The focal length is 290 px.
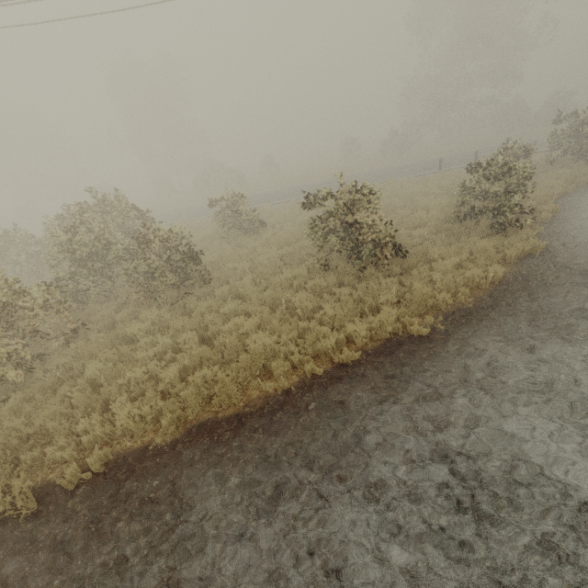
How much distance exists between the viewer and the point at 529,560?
3.16 m

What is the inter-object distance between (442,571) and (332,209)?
7443 millimetres

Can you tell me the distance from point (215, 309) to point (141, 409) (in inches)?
143

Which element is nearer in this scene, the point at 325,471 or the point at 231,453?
the point at 325,471

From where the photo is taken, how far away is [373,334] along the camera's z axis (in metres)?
6.72

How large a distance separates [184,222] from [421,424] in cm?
1841

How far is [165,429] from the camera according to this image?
5250mm

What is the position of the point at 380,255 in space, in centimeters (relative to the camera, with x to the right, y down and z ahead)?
(254, -112, 861)

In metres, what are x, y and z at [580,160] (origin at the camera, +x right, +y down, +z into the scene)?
(14.67, -6.85, 15.07)

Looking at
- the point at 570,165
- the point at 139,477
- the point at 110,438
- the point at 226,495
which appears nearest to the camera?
the point at 226,495

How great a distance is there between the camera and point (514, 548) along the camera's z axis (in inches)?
129

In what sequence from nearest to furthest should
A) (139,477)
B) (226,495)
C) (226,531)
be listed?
(226,531) < (226,495) < (139,477)

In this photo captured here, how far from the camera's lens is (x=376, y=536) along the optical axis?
3564 mm

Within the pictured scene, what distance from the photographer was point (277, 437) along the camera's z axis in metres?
4.92

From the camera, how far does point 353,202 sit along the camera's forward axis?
28.2 feet

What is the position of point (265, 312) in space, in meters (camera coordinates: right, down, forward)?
(-0.74, 0.48, 7.52)

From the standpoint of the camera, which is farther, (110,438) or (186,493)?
(110,438)

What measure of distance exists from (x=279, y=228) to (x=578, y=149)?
16.2 meters

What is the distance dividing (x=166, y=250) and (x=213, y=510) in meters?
7.96

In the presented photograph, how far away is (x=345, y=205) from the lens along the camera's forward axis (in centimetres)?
787

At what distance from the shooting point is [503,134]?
31.6 meters
